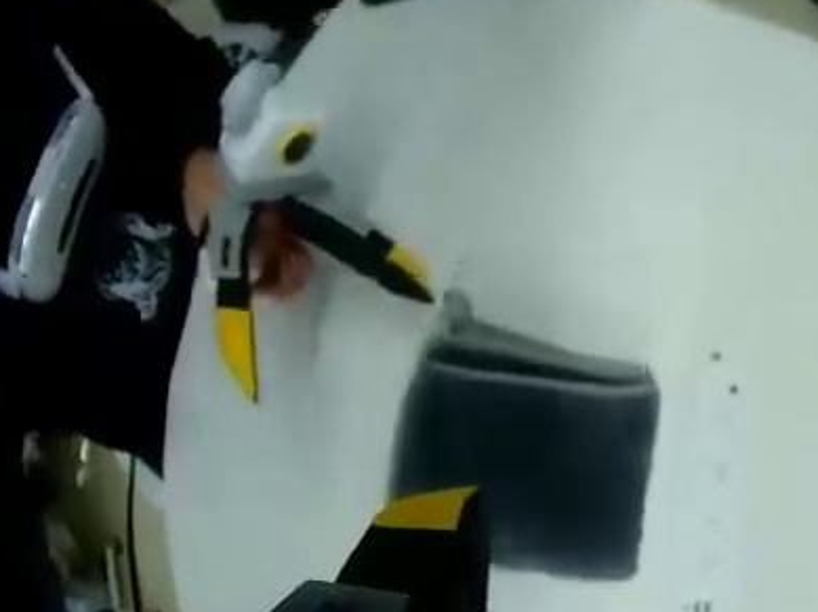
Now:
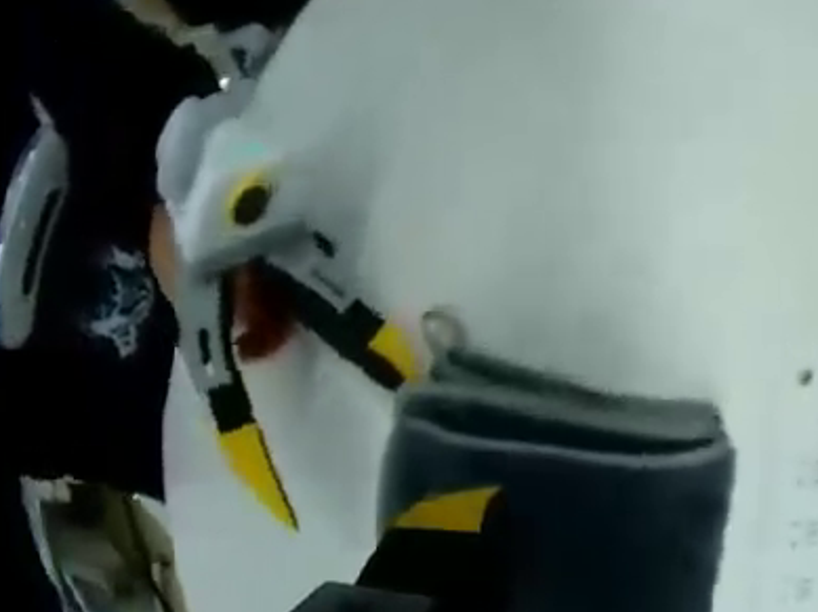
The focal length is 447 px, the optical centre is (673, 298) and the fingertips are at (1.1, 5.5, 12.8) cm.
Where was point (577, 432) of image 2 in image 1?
[550, 368]
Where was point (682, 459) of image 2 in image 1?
[620, 389]
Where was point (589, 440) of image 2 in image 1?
[560, 374]
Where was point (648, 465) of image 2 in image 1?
[597, 391]
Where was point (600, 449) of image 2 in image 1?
[565, 377]
